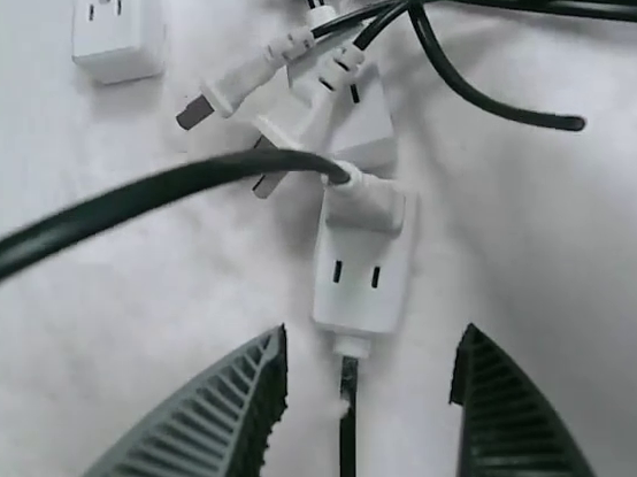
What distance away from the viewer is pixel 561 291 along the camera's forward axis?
0.15m

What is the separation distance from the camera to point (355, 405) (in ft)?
0.52

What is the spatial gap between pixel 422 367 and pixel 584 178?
73mm

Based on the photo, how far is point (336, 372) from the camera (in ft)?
0.53

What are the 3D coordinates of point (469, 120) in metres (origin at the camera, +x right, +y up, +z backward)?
(0.046, 0.036, -0.163)

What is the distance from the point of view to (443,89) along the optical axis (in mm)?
165

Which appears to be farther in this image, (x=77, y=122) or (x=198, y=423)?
(x=77, y=122)

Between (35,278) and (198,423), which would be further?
(35,278)

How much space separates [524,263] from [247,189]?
3.53 inches

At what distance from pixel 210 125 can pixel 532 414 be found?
0.13 m

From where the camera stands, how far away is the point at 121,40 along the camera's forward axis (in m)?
0.18

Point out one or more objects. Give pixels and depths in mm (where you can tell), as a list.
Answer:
- angled white plug (365,199)
- square socket (119,21): 183 mm
- white two-slot outlet block (365,272): 153 mm

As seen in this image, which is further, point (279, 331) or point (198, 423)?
point (279, 331)

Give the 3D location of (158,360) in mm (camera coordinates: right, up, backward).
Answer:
(-54, -41, -175)

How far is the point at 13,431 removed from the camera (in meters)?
0.18

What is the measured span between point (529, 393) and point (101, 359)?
13.8 cm

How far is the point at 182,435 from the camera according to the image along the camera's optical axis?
9.4cm

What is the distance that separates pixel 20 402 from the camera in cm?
18.5
